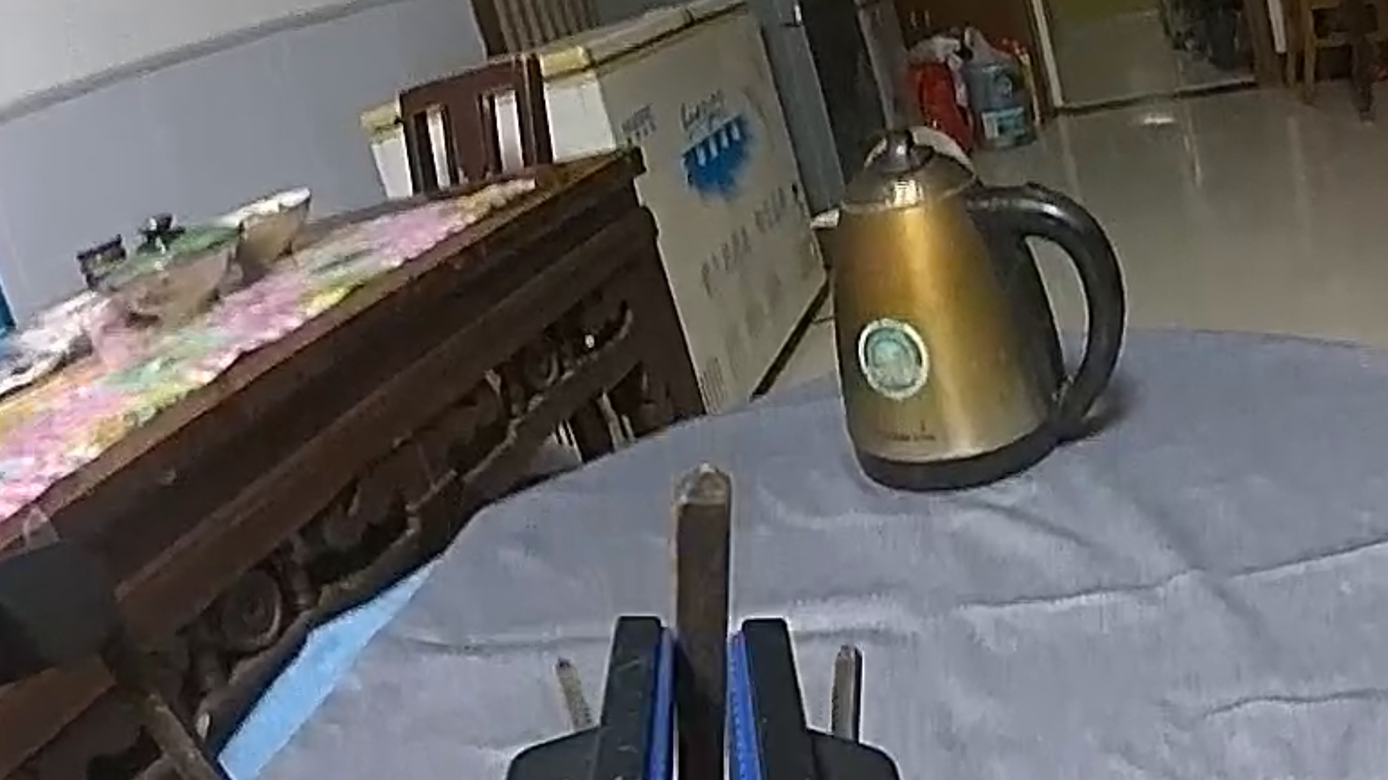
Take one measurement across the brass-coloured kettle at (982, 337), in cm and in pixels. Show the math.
True size ~ 21.3 cm
Edges: (958, 159), (1001, 477)
Apparent size = sqrt((1001 - 958)**2 + (477 - 159)**2) = 321 px
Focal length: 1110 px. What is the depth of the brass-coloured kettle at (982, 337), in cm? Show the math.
Depth = focal length * true size / apparent size = 1110 * 21.3 / 321 = 73.7 cm
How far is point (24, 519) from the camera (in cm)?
56.4
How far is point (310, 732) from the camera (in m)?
0.643
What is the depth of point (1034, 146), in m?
4.081
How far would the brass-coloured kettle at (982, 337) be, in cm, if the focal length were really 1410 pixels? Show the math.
Depth = focal length * true size / apparent size = 1410 * 21.3 / 321 = 93.6 cm
